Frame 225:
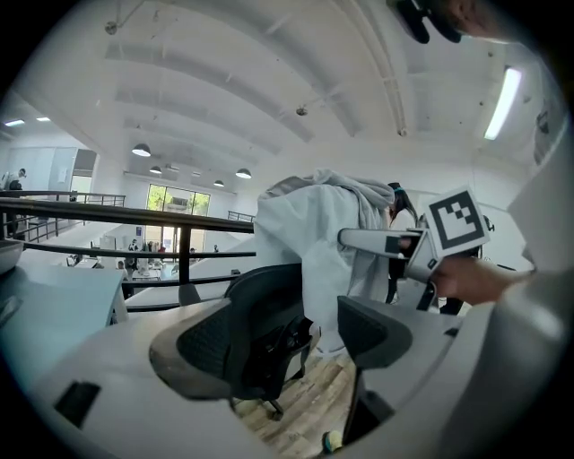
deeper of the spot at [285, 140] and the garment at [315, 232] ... the spot at [285, 140]
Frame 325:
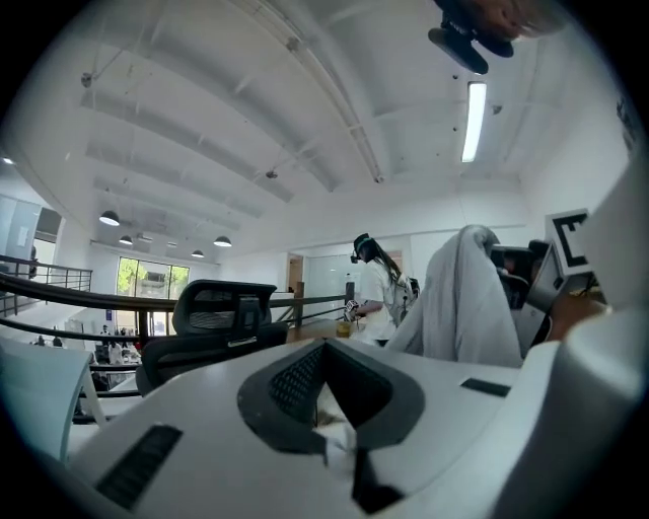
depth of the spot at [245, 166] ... 3.10 m
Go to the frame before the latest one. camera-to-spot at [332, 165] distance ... 3.37 m
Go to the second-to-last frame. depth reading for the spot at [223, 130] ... 3.52 m
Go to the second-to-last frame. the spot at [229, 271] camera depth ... 2.59 m
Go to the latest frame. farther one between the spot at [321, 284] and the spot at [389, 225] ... the spot at [321, 284]
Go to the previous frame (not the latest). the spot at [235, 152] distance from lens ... 4.90 m
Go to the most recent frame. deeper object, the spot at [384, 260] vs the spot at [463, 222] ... the spot at [463, 222]
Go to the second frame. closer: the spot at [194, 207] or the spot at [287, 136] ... the spot at [287, 136]
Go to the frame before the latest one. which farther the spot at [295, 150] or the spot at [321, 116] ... the spot at [295, 150]
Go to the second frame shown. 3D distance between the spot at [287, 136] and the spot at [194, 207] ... 4.05 m
